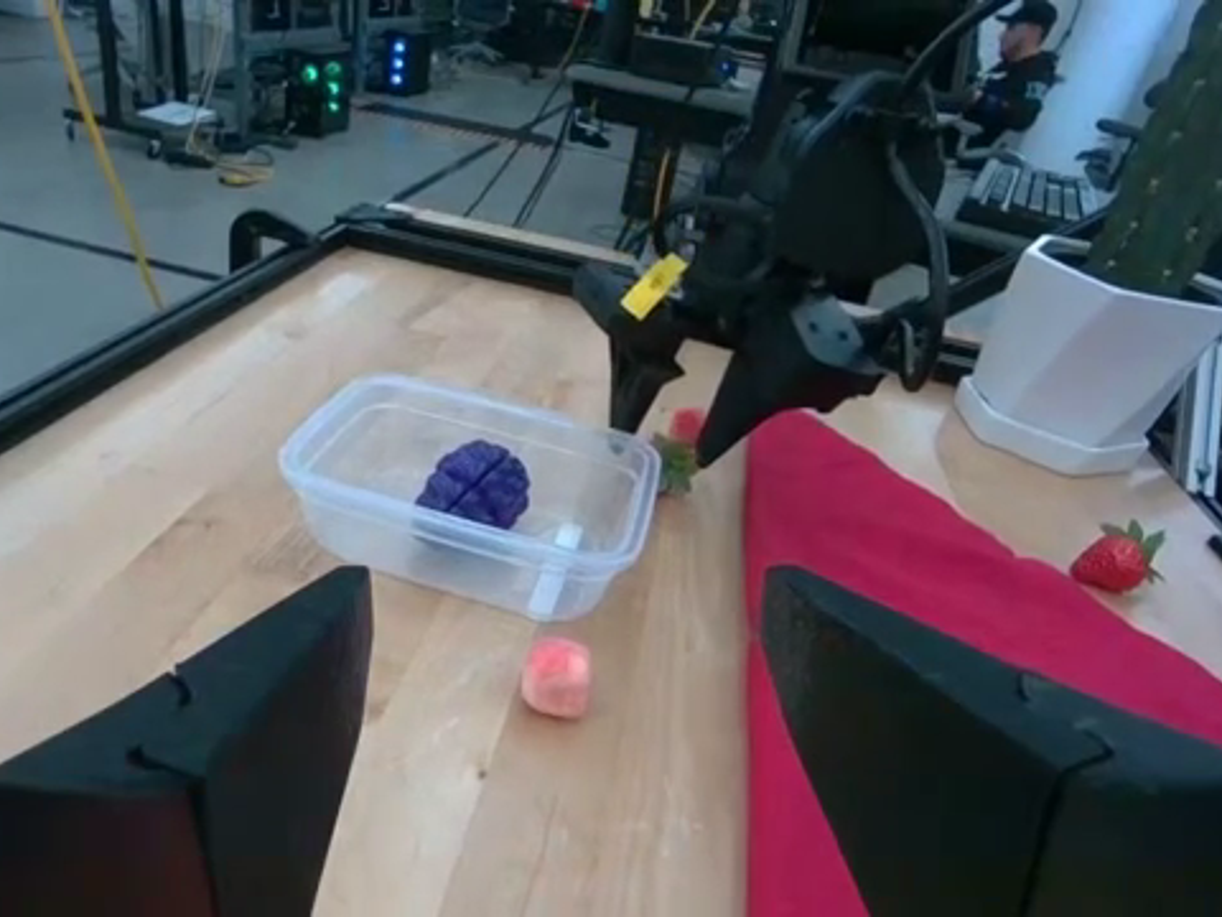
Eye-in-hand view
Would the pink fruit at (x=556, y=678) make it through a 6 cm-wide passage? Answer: yes
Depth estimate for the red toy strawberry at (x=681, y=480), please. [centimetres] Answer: 50.0 cm
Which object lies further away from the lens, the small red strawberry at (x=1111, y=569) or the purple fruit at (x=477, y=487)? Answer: the small red strawberry
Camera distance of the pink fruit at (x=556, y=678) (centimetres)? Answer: 32.5 cm
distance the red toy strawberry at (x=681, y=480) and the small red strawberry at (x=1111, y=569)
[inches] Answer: 9.8 in
